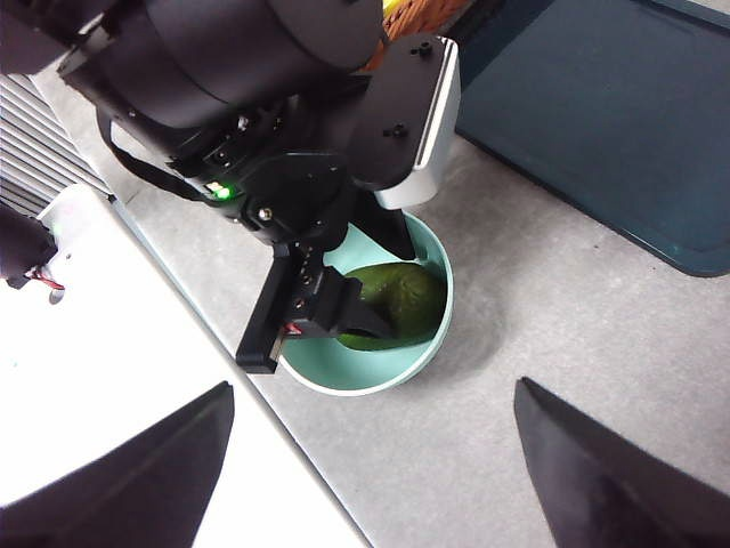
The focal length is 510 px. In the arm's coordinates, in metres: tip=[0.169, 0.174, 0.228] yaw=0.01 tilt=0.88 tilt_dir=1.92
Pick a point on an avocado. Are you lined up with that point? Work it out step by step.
Avocado: at (394, 303)
Spot straight below the gripper: (504, 467)
Gap right in the picture: about -0.046 m
Gap up in the picture: about 0.086 m
Picture right, in the arm's axes = (cos(yaw), sin(yaw)) = (cos(0.01), sin(0.01)) = (1.000, 0.010)
Picture up, in the arm's axes = (-sin(yaw), cos(yaw)) = (-0.010, 1.000)
Move = gap right * picture right + gap up * picture up = -0.046 * (1.000, 0.010) + 0.086 * (-0.010, 1.000) = (-0.047, 0.086) m
Goal = tip + move = (0.169, 0.174) + (-0.047, 0.086) = (0.122, 0.260) m
Distance to move = sqrt((-0.047)^2 + 0.086^2) = 0.098 m
Lined up (within 0.02 m)? 0.098 >= 0.02, so no
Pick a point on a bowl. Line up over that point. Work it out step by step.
Bowl: at (343, 375)
Spot straight below the gripper: (504, 467)
Gap right in the picture: about -0.089 m
Gap up in the picture: about 0.054 m
Picture right, in the arm's axes = (cos(yaw), sin(yaw)) = (cos(0.01), sin(0.01)) = (1.000, 0.010)
Picture up, in the arm's axes = (-sin(yaw), cos(yaw)) = (-0.010, 1.000)
Move = gap right * picture right + gap up * picture up = -0.089 * (1.000, 0.010) + 0.054 * (-0.010, 1.000) = (-0.090, 0.053) m
Goal = tip + move = (0.169, 0.174) + (-0.090, 0.053) = (0.079, 0.227) m
Distance to move = sqrt((-0.090)^2 + 0.053^2) = 0.104 m
Lined up before moving (within 0.02 m)? 0.104 >= 0.02, so no
